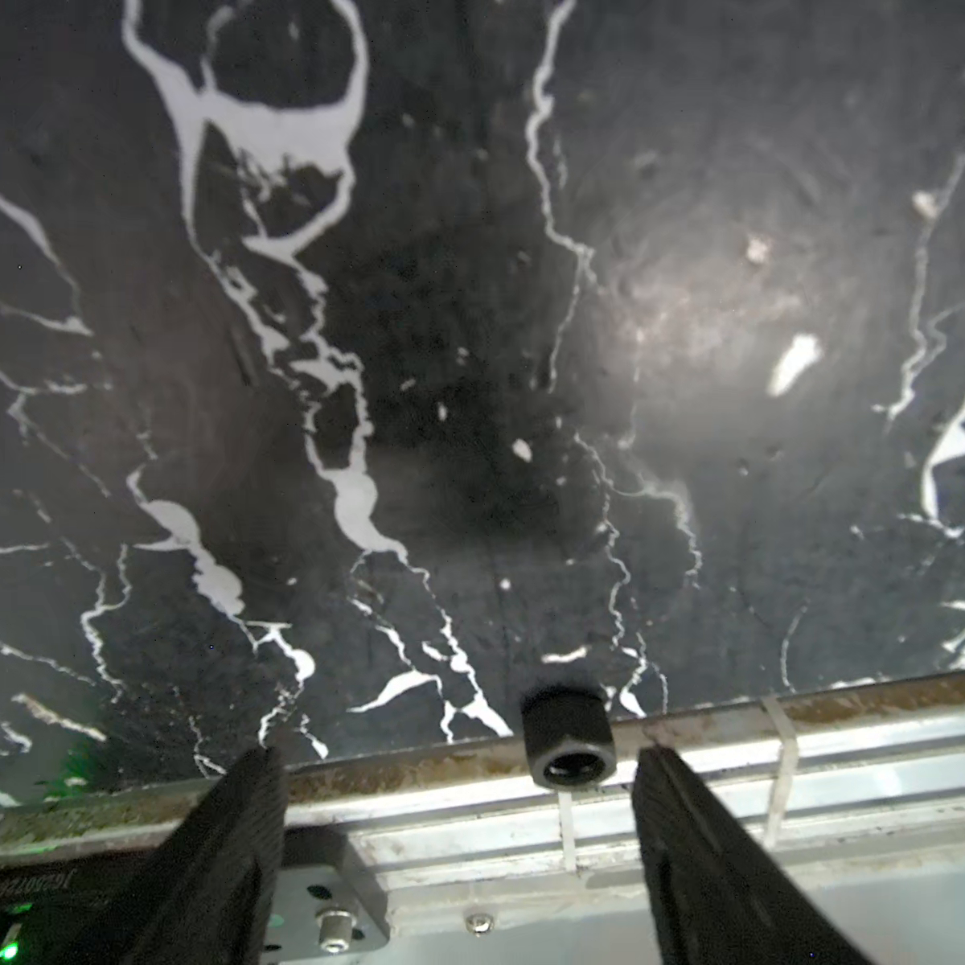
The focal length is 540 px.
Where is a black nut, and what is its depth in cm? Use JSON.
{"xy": [569, 741], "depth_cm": 12.1}
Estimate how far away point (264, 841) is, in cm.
8.6
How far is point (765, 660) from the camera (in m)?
0.125
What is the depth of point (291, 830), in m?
0.162
